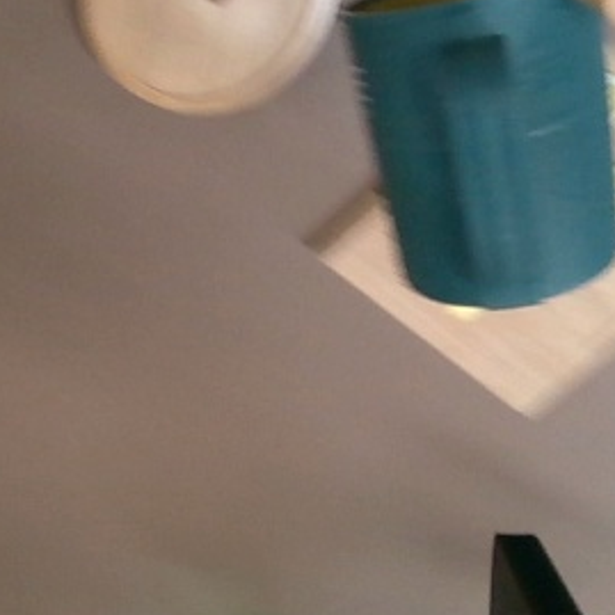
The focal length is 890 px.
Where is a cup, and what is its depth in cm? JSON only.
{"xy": [481, 67], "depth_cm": 23.2}
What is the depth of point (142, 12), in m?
0.463
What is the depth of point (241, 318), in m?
0.636
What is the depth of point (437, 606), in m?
1.031
